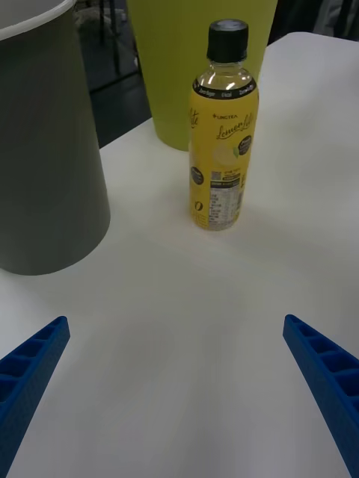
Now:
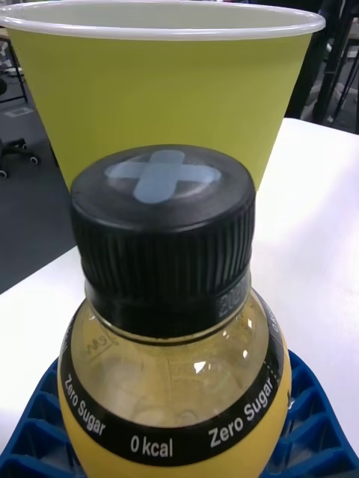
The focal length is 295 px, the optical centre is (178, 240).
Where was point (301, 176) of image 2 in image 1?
[302, 76]
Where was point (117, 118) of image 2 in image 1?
[183, 8]
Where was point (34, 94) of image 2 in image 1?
[133, 1]
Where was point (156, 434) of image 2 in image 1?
[215, 91]
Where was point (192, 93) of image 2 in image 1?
out of view
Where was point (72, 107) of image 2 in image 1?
[159, 4]
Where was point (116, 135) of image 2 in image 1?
[181, 19]
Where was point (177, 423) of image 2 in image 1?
[221, 88]
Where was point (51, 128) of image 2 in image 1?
[141, 22]
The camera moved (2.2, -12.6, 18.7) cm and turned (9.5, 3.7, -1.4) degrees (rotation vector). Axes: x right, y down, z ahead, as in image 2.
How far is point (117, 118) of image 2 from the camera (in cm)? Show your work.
In image 1: (183, 8)
Lens distortion: small
With the camera's turn undone = (183, 8) rotated by (-9.5, -3.7, 1.4) degrees = (169, 78)
Disparity in x = 169 - 117 = 52 px
Pixels from centre = 169 - 178 = -9 px
Depth = (focal length * move right - pixels from centre * move ahead) / disparity = (295 * 2.2 - (-9) * 18.7) / 52 = (649 - (-168.3)) / 52 = 817.3 / 52 = 15.7 cm
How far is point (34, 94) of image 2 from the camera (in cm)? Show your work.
In image 1: (133, 1)
Lens distortion: too large to triangulate
Estimated depth ≈ 18.2 cm
